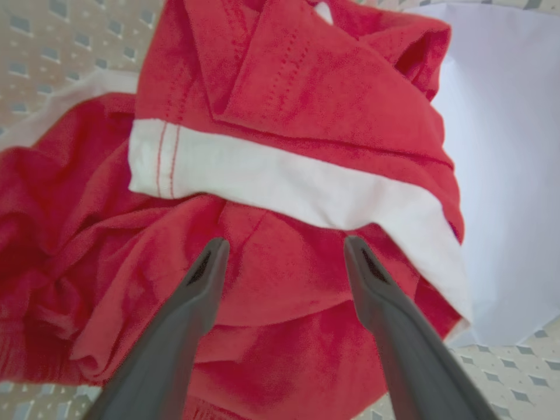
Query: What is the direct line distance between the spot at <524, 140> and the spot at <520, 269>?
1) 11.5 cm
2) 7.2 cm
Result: 2
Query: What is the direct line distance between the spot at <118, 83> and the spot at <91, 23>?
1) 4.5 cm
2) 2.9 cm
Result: 2
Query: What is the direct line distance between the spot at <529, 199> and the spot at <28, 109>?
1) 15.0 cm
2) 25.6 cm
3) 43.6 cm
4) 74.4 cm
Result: 2
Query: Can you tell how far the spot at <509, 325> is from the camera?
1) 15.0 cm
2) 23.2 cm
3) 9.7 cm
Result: 1
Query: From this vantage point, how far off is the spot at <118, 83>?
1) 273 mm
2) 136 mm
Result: 2
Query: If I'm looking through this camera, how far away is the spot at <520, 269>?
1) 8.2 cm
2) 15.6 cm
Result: 2
